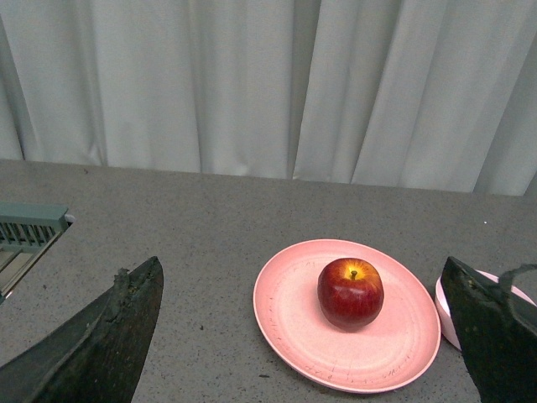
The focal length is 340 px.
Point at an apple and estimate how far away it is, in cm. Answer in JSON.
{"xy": [349, 293], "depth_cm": 36.9}
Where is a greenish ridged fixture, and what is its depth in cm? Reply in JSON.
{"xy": [30, 227], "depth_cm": 58.1}
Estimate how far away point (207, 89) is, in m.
0.635
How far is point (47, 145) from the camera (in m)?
0.709
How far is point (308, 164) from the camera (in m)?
0.703
